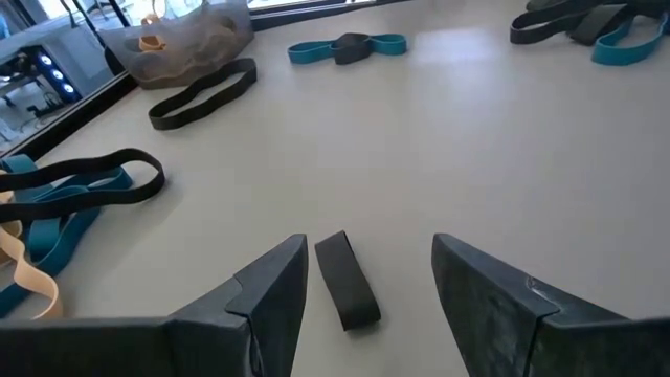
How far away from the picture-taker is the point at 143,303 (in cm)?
20.4

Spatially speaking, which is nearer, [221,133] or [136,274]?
[136,274]

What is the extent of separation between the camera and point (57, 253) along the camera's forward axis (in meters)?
0.237

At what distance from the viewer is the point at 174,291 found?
0.676 feet

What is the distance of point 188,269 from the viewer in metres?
0.217

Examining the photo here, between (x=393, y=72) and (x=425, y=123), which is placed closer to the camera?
(x=425, y=123)

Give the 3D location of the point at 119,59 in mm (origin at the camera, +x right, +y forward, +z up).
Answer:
(-285, 438, 173)

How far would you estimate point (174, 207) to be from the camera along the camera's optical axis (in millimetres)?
266

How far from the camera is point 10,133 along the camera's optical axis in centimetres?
253.0

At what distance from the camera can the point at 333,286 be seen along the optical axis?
17.1 cm

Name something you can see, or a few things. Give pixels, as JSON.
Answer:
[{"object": "small black band", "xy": [348, 282]}]

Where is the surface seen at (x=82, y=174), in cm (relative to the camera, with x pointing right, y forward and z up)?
(-22.7, 29.7, 1.6)

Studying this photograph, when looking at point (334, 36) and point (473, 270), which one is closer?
point (473, 270)

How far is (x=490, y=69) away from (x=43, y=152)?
1.606 feet

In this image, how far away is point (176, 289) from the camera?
207 mm

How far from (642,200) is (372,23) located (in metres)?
0.406

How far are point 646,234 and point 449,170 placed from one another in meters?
0.111

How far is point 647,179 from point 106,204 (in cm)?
37.8
